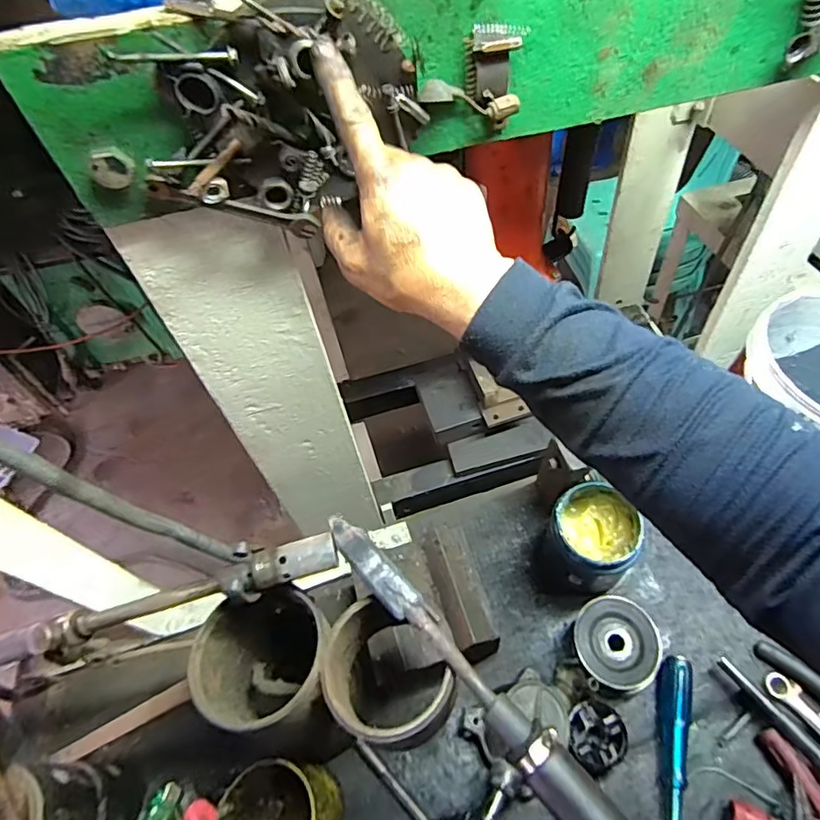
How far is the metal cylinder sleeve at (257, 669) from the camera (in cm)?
41.8
